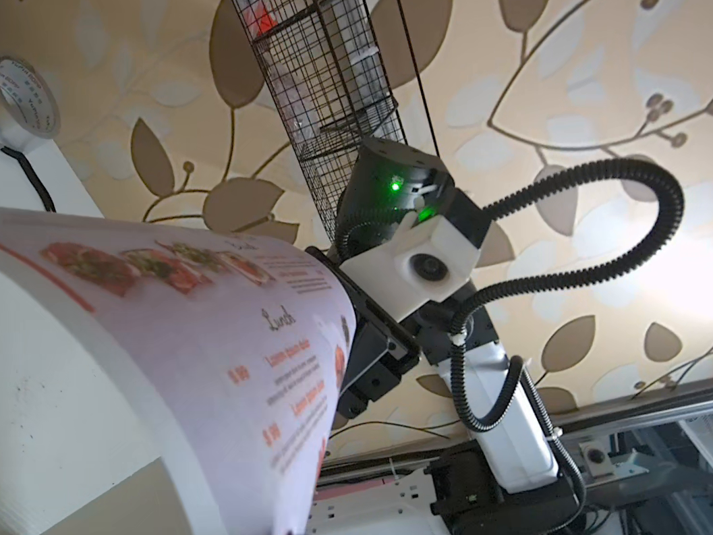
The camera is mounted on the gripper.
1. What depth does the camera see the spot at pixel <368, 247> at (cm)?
Close to 32.6 cm.
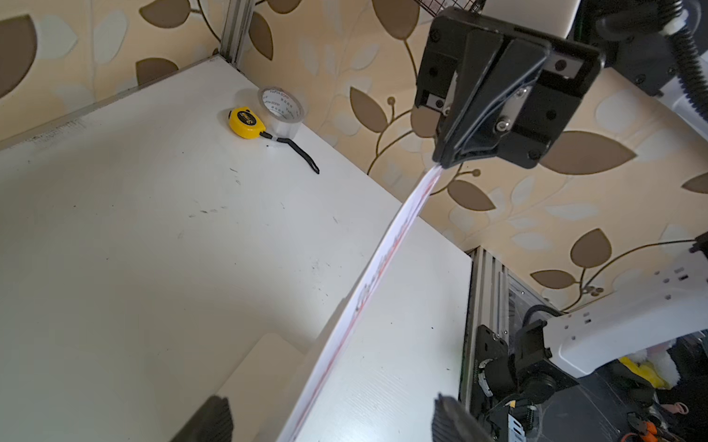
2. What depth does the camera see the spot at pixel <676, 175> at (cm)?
Close to 58.8 cm.
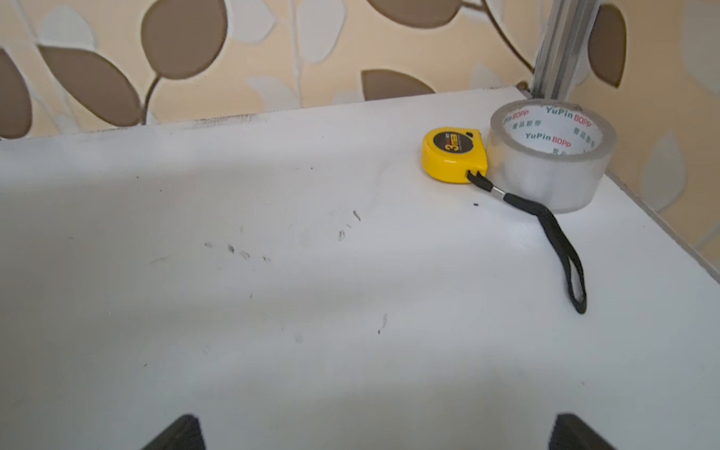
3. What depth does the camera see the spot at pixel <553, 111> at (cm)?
Close to 31.7 cm.
